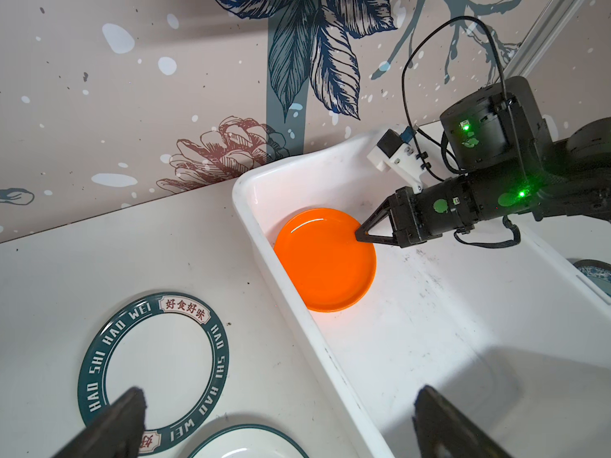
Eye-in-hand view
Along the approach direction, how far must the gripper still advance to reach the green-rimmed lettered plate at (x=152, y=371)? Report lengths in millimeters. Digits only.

195

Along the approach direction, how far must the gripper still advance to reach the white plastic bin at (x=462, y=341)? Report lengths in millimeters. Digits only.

241

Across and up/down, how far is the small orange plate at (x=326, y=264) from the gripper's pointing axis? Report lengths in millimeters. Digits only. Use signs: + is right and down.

77, 131

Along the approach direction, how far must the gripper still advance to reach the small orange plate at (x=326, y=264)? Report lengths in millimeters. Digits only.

300

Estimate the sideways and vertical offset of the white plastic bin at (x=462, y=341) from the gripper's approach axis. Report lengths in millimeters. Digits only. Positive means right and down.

277, 222

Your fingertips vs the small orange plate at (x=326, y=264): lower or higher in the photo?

lower

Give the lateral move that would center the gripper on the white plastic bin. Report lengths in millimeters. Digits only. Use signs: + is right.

277

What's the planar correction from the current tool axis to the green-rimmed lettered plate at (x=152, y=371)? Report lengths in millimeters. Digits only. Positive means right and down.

-163, 219

